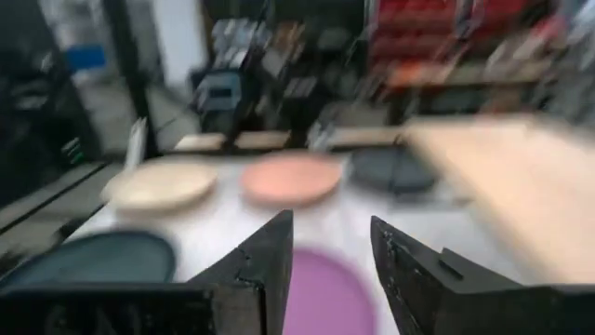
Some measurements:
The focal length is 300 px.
What is the projected distance from the fingertips to the magenta plate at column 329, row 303 along the approach direction in cm?
15
Gripper-to-magenta plate alignment offset, please. Use cm. Count left and down as positive.
[-2, +19]
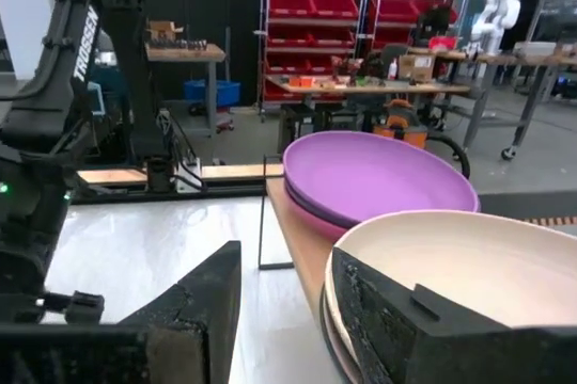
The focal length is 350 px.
What is the projected distance from the fingertips to the magenta plate at column 364, row 176 along the approach direction in cm?
29
